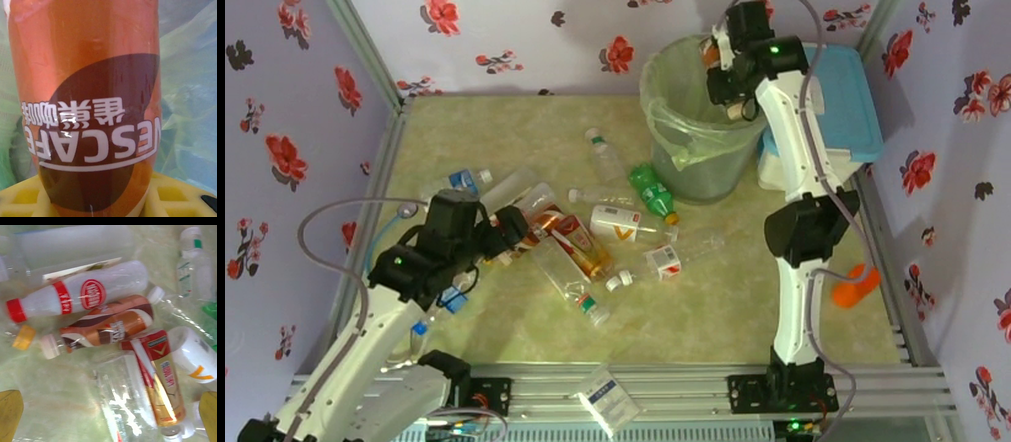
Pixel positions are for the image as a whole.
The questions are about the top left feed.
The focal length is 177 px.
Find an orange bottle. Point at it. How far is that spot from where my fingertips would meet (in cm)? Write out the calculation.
Where the fingertips would meet: pixel (99, 177), depth ≈ 9.3 cm
Orange bottle: pixel (85, 90), depth ≈ 5.1 cm
Forward = object depth - fingertip depth = 5.1 - 9.3 = -4.2 cm
Right of the fingertips ≈ -0.5 cm
Down from the fingertips ≈ -4.2 cm
Distance = sqrt(forward^2 + right^2 + down^2) = sqrt((-4.2)^2 + (-0.5)^2 + (-4.2)^2) = 6.0 cm
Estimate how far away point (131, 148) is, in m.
0.055
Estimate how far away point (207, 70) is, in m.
0.106
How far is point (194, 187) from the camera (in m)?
0.067
